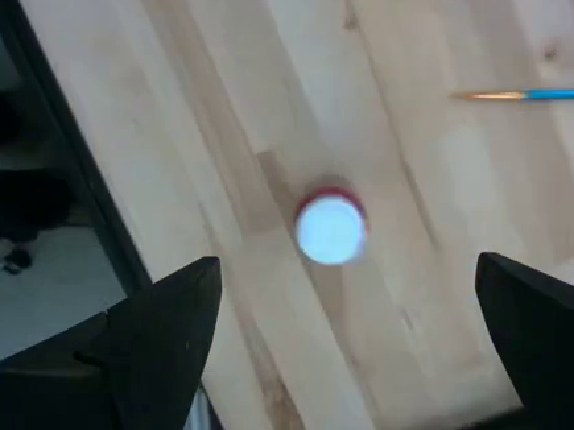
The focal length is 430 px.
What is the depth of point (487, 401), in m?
0.282
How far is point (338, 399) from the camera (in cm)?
28.7
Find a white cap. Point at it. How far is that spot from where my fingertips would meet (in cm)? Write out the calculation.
Where the fingertips would meet: at (360, 276), depth ≈ 10.9 cm
White cap: at (330, 220), depth ≈ 17.1 cm
Forward = object depth - fingertip depth = 17.1 - 10.9 = 6.2 cm
Right of the fingertips ≈ -0.6 cm
Down from the fingertips ≈ -1.2 cm
Distance = sqrt(forward^2 + right^2 + down^2) = sqrt(6.2^2 + (-0.6)^2 + (-1.2)^2) = 6.3 cm
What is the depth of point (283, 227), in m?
0.273
